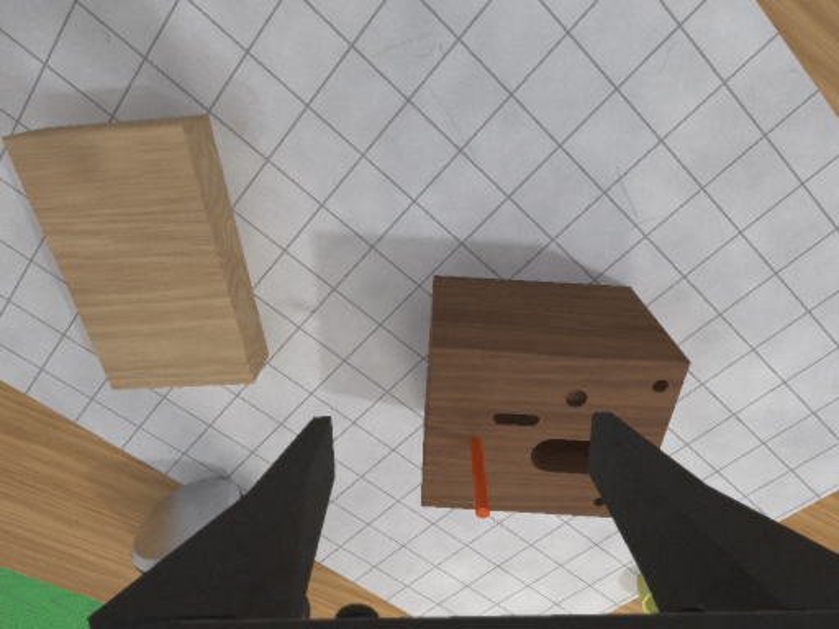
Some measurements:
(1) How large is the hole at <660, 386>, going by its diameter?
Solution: 6 mm
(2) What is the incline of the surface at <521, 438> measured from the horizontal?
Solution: 0 deg
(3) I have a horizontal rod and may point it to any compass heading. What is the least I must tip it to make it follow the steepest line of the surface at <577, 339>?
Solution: 90 deg
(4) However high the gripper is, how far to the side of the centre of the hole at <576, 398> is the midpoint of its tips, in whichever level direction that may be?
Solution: 65 mm
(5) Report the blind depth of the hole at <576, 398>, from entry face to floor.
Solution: 4 mm
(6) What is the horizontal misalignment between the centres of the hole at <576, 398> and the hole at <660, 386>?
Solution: 33 mm
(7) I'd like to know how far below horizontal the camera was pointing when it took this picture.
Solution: 62 deg
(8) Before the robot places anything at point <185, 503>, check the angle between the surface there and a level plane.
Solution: 90 deg
